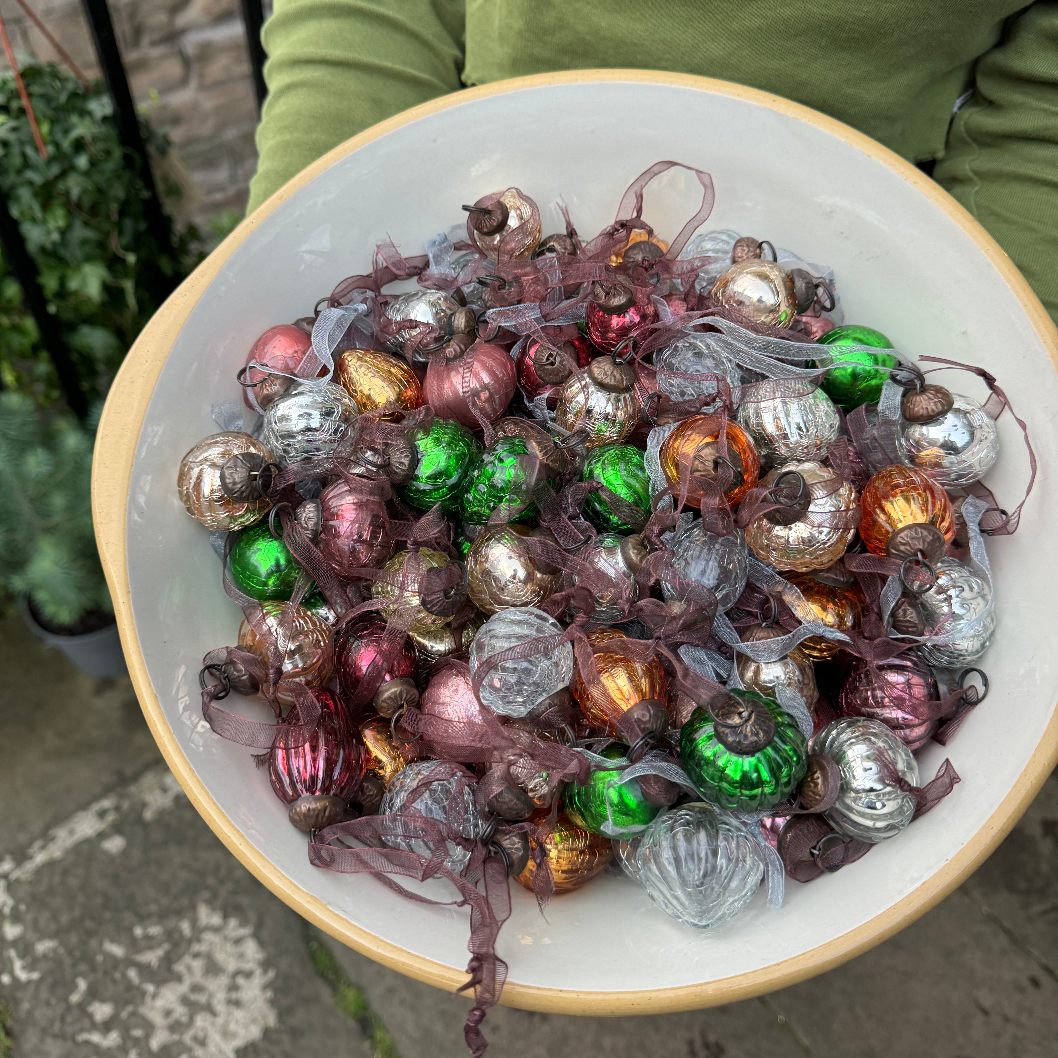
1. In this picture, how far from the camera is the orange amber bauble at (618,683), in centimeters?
36.3 cm.
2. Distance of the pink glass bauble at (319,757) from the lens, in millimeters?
367 mm.
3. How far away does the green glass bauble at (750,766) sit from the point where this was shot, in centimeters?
34.6 cm.
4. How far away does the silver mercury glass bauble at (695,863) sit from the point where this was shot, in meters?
0.349 m.
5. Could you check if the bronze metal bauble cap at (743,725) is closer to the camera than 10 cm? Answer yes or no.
No.
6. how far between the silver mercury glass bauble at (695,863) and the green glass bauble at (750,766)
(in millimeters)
32 mm.
